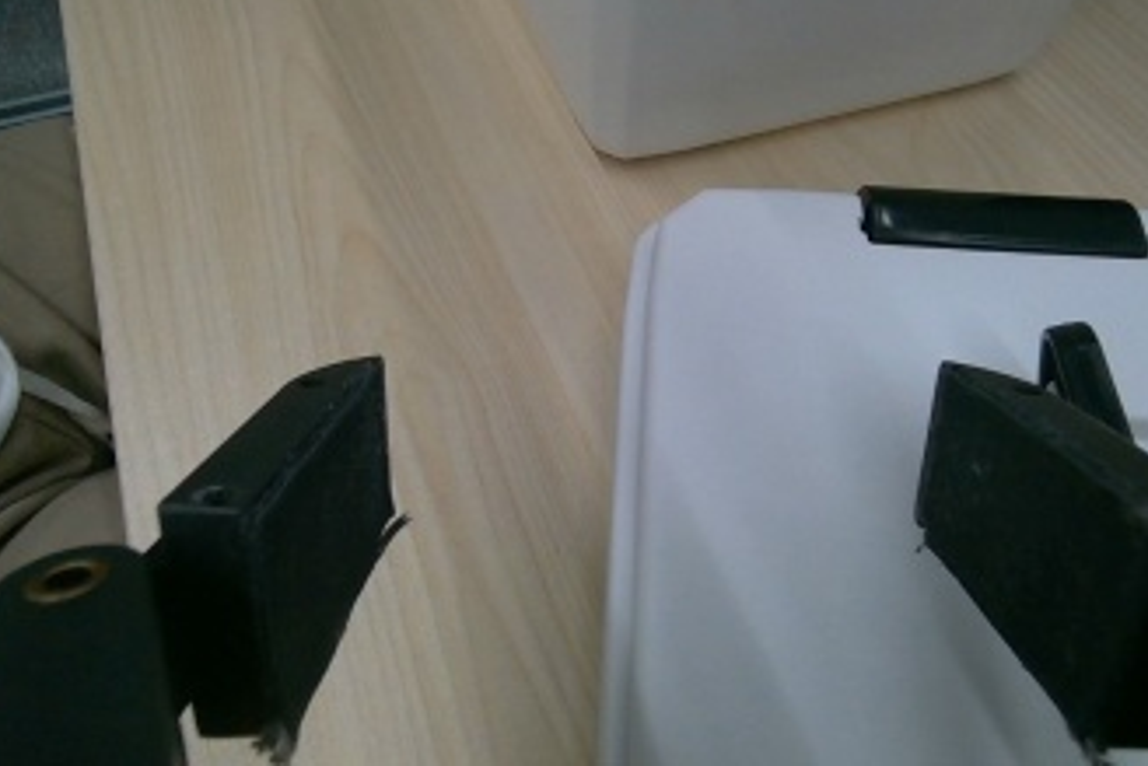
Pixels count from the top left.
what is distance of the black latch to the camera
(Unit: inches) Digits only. 7.2
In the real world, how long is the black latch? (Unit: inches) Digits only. 2.7
